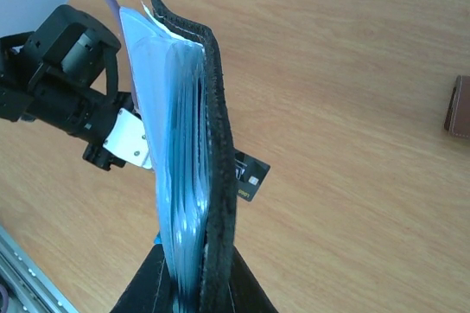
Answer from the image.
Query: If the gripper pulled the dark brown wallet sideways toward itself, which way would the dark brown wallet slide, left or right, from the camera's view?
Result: Left
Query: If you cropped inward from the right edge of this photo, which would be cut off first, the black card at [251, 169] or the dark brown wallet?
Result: The dark brown wallet
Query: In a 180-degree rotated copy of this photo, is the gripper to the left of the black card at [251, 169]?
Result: No
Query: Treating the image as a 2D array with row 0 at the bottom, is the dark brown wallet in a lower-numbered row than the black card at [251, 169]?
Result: No
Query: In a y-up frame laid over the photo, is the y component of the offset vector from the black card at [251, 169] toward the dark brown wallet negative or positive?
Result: Positive
